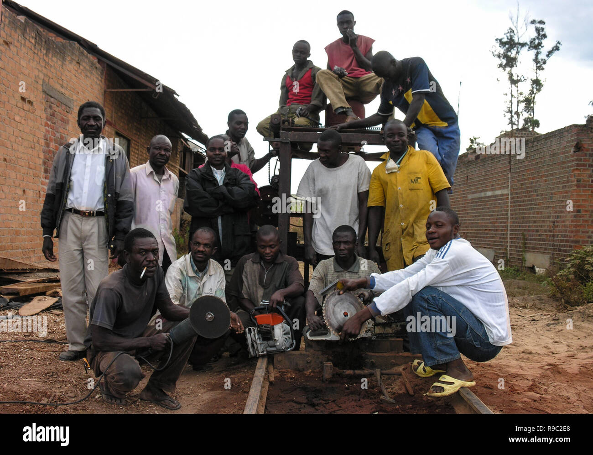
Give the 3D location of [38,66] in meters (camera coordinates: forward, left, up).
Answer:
(7.87, 4.33, 2.69)

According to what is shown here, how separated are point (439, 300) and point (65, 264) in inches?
129

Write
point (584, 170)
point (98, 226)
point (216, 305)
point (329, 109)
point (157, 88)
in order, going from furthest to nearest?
point (157, 88), point (584, 170), point (329, 109), point (98, 226), point (216, 305)

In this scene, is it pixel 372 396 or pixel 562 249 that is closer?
pixel 372 396

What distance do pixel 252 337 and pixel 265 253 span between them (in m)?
0.82

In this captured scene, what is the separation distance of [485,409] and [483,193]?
10.1m

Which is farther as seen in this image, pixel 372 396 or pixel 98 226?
pixel 98 226

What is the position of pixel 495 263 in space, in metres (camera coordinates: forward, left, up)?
(11.00, -4.67, -0.83)

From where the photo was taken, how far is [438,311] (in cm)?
341

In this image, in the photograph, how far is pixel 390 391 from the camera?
12.0ft

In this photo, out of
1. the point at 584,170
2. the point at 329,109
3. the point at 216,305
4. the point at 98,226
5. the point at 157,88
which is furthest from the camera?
the point at 157,88

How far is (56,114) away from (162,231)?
518 cm

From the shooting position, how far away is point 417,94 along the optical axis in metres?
4.72

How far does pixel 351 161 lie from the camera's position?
4922 millimetres

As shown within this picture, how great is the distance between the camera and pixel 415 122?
4.99 m

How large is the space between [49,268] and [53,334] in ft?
7.85

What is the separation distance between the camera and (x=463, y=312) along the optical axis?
3.40m

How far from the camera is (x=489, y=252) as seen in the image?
1128cm

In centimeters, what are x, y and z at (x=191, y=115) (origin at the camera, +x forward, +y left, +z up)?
(1362, 304, 326)

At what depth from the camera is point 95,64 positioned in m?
10.2

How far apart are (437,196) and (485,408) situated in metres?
2.09

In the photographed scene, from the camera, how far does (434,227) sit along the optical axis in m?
3.56

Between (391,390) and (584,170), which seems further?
(584,170)
